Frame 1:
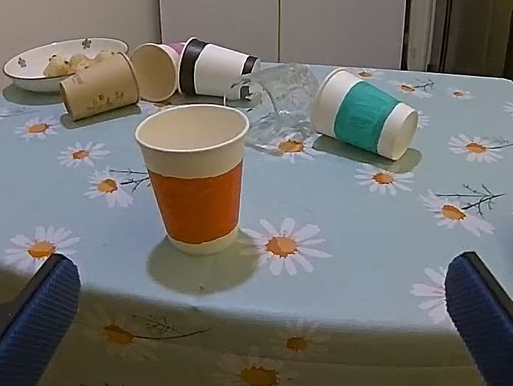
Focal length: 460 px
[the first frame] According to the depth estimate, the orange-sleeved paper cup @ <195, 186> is 289 mm from the camera.
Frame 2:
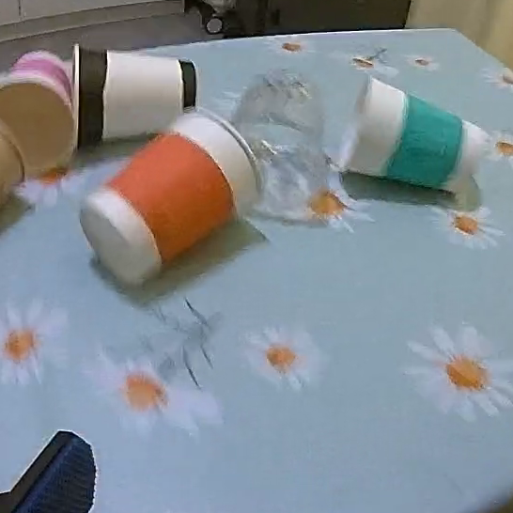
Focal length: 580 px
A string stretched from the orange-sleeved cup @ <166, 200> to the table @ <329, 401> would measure 134 mm.
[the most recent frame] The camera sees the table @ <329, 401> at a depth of 282 mm.
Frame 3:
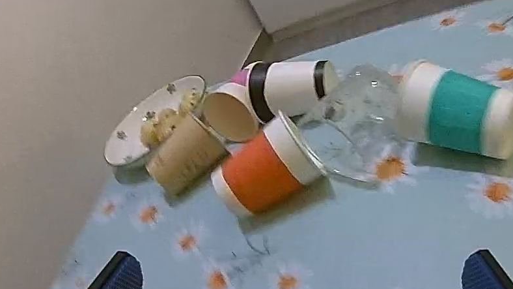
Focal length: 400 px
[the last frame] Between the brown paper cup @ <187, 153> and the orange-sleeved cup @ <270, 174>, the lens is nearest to the orange-sleeved cup.
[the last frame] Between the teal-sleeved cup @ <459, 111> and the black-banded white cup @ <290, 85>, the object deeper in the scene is the black-banded white cup.
